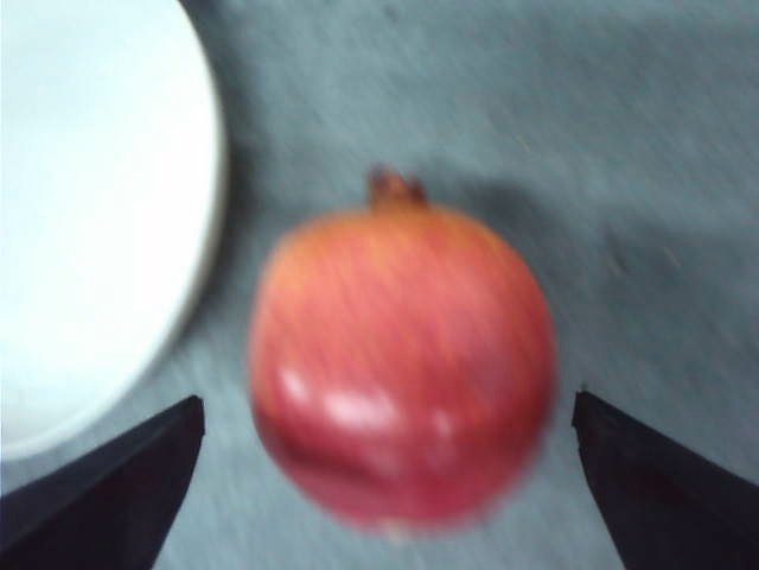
Depth comparison between the white plate @ <112, 124> and the pomegranate @ <401, 347>: which is farther? Reply in plain English.
Answer: In terms of distance to the camera, between the white plate @ <112, 124> and the pomegranate @ <401, 347> the larger belongs to the white plate.
How wide is the pomegranate @ <401, 347> where the fingers would close on it in inches? Reply in plain English.
Answer: The pomegranate @ <401, 347> has a width of 3.0 inches.
